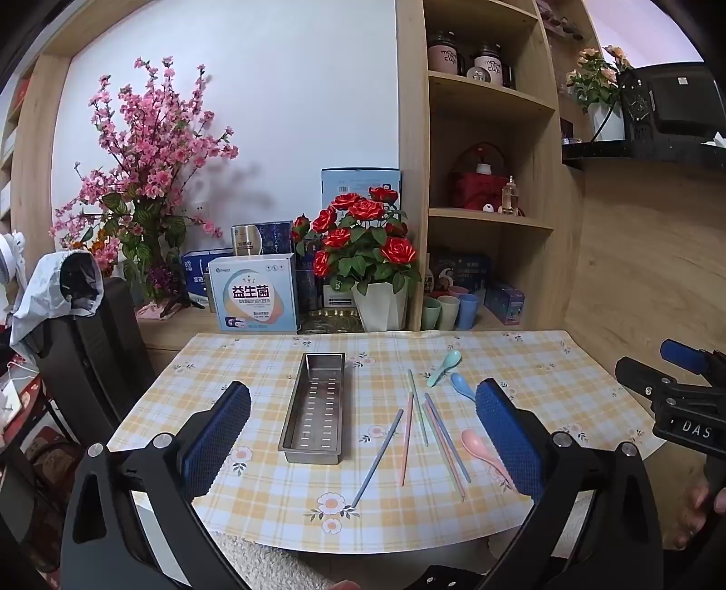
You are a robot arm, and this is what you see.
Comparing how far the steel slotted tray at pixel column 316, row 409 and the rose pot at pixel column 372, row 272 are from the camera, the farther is the rose pot.
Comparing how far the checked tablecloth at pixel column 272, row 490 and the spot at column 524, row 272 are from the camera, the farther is the spot at column 524, row 272.
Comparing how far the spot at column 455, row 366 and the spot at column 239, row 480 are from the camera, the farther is the spot at column 455, row 366.
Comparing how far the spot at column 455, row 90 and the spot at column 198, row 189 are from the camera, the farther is the spot at column 198, row 189.
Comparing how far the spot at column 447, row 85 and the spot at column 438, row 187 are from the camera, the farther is the spot at column 438, row 187.
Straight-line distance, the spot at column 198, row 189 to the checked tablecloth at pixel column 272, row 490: 1118 mm.
